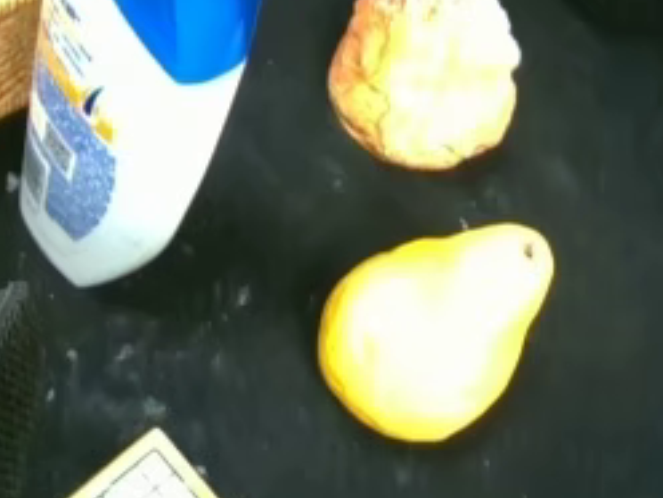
Query: Width across the pear @ (431, 309), please. Answer in centimetres. Reply in plain English.
Result: In reality, the pear @ (431, 309) is 6.4 cm wide.
